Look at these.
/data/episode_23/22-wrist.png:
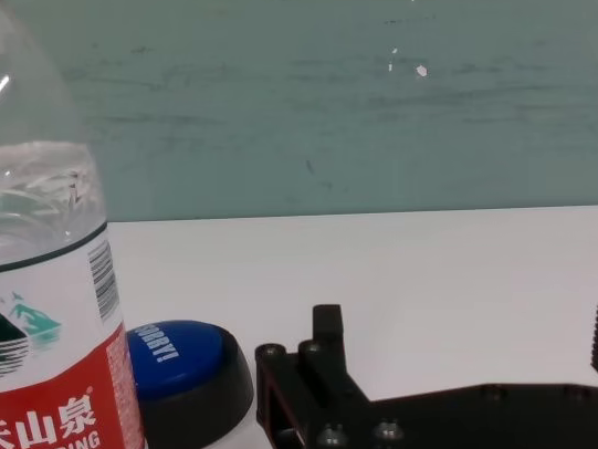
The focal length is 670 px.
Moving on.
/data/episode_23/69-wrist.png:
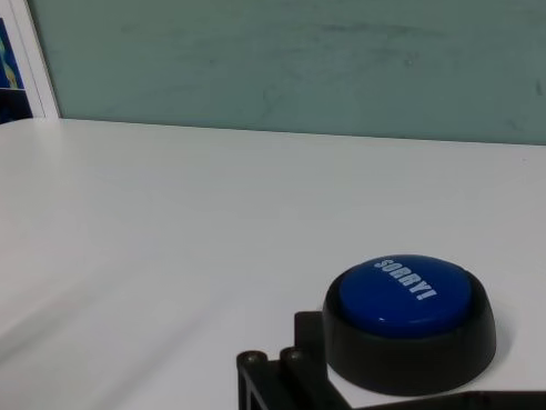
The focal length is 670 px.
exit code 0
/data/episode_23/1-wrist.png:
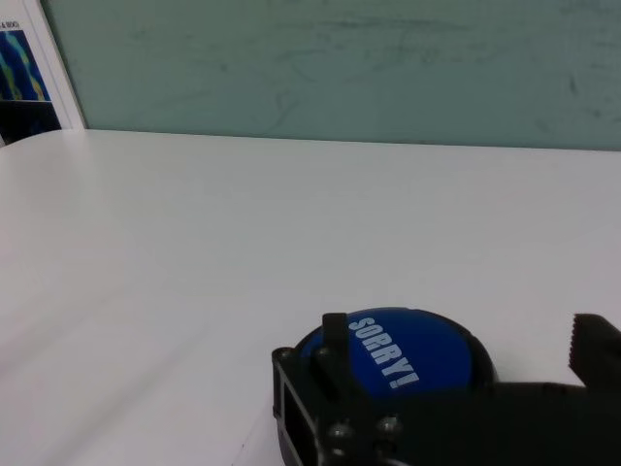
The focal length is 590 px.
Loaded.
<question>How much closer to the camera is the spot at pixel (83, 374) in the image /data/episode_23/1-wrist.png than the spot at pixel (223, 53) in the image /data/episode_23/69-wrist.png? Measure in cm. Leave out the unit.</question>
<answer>39.5</answer>
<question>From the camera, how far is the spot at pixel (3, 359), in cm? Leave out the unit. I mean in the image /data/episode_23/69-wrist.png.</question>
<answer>37.7</answer>
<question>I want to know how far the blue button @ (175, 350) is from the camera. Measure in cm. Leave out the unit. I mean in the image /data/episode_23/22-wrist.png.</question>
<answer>32.2</answer>
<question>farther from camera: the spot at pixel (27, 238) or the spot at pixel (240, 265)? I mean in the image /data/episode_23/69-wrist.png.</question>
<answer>spot at pixel (27, 238)</answer>
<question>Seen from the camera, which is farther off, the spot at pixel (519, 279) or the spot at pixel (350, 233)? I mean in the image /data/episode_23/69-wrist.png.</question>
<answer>spot at pixel (350, 233)</answer>
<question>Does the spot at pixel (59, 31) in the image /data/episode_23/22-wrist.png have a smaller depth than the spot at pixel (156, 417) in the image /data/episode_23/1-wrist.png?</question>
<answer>No</answer>
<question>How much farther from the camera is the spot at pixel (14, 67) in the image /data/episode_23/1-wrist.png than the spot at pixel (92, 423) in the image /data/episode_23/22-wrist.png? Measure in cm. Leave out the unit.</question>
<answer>50.1</answer>
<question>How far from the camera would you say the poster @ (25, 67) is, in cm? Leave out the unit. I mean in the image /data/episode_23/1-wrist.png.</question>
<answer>71.7</answer>
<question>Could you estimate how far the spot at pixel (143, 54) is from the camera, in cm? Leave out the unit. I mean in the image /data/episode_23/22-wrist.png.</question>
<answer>61.7</answer>
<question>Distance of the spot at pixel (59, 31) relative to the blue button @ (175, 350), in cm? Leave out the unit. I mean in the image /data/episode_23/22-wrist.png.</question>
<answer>41.9</answer>
